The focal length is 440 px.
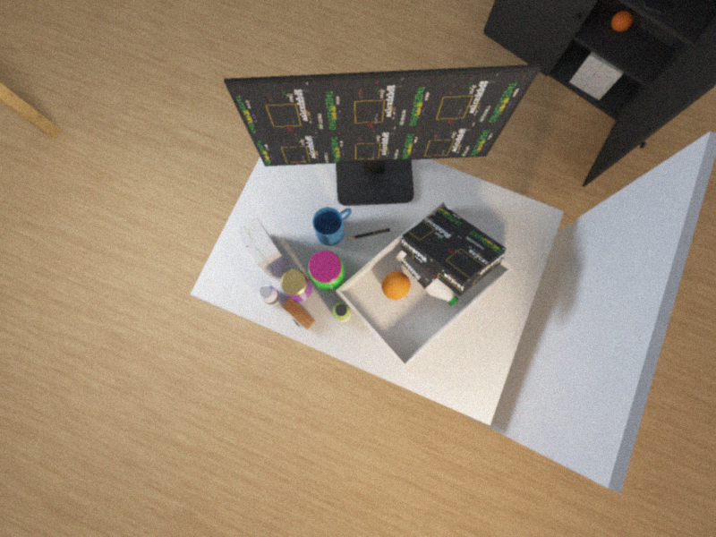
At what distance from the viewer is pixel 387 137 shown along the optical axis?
41.10 inches

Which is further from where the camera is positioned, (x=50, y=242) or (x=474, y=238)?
(x=50, y=242)

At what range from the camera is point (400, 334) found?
1.183 m

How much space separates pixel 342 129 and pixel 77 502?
74.04 inches

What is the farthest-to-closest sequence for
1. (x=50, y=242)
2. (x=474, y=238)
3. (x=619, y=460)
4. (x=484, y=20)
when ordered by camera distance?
(x=484, y=20) > (x=50, y=242) > (x=474, y=238) > (x=619, y=460)

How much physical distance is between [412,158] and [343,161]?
181 millimetres

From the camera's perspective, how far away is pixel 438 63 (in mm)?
2230

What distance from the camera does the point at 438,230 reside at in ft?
3.648

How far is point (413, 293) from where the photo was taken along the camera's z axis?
120.5 cm

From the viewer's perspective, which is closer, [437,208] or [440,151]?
[440,151]

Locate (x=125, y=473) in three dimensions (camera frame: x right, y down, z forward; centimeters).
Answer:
(-96.4, 85.3, 183.8)

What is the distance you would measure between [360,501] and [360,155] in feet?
4.661

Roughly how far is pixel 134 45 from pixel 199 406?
182.6 cm

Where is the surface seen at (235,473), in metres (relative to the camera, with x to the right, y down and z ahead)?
(-0.507, 0.849, 1.838)

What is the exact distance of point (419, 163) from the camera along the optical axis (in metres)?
1.287

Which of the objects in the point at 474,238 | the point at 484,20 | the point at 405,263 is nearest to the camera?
the point at 474,238

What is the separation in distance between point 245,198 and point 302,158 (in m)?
0.237

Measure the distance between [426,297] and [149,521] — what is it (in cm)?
152.7

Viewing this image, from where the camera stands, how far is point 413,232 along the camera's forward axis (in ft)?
3.644

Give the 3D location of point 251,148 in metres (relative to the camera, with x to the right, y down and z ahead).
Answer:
(-0.512, -0.581, 2.138)

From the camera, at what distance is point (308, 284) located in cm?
111.6

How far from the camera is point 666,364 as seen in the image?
6.312 ft

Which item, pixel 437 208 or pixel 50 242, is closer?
pixel 437 208
